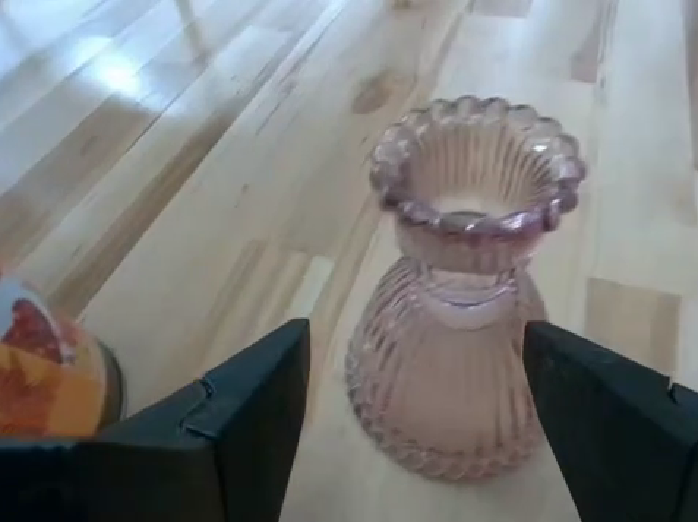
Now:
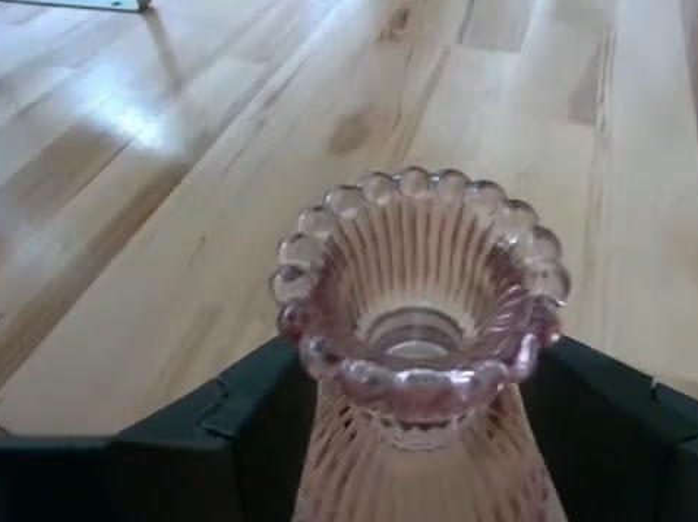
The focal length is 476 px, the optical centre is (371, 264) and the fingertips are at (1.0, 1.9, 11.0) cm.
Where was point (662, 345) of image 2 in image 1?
[642, 264]
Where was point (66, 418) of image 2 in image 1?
[144, 327]
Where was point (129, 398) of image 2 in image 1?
[195, 312]
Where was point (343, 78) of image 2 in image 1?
[362, 43]
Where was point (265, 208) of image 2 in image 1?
[298, 160]
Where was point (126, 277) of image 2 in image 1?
[179, 220]
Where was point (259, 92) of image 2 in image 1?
[286, 58]
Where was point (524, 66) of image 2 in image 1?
[531, 30]
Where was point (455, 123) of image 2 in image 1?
[468, 83]
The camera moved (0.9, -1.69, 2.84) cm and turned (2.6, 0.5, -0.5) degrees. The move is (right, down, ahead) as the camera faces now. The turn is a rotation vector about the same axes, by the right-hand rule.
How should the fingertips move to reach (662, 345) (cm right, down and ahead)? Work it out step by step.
Same point in image 1: (642, 264)
Lens distortion: small
Without the rotation = (642, 264) rotated by (-2.6, -0.5, 0.5) degrees = (637, 288)
Shift in y = 288 - 345 = -57 px
Pixels from centre = 288 - 264 = 24 px
Depth = (focal length · move down - pixels from centre · move ahead) / shift = (476 · (-1.69) - 24 · 2.84) / (-57) = (-804.44 - 68.16) / (-57) = -872.6 / (-57) = 15.3 cm
Right of the camera = (x - centre x) · depth / focal length = (662 - 371) · 15.3 / 476 = 9.4 cm
Down from the camera = (y - centre y) · depth / focal length = (345 - 264) · 15.3 / 476 = 2.6 cm
From the fingertips = (right, down, depth) - fingertips = (9.4, 2.6, 15.3) - (1.0, 1.9, 11.0) = (8.4, 0.7, 4.3) cm
Between the fingers? no
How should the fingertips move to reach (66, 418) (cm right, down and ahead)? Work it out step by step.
Same point in image 1: (144, 327)
Lens distortion: small
Without the rotation = (144, 327) rotated by (-2.6, -0.5, 0.5) degrees = (137, 347)
Shift in x = 137 - 66 = 71 px
Pixels from centre = 137 - 371 = -234 px
Depth = (focal length · move right - pixels from centre · move ahead) / shift = (476 · 0.9 - (-234) · 2.84) / 71 = (428.4 - (-664.56)) / 71 = 1092.96 / 71 = 15.4 cm
Right of the camera ≈ -10.0 cm
Down from the camera ≈ 5.1 cm
From the fingertips = (right, down, depth) - fingertips = (-10.0, 5.1, 15.4) - (1.0, 1.9, 11.0) = (-11.0, 3.2, 4.4) cm
Between the fingers? no
